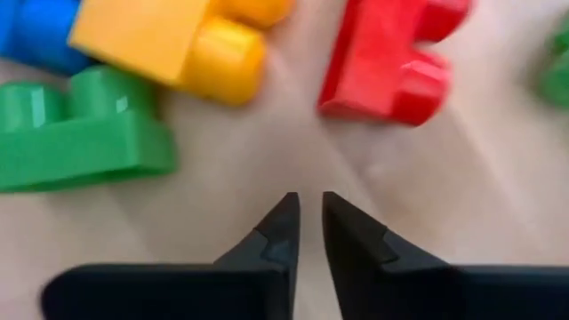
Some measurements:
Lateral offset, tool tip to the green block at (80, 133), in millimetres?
left 76mm
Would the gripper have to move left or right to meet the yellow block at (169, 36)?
left
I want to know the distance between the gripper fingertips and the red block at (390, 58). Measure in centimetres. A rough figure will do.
about 6cm
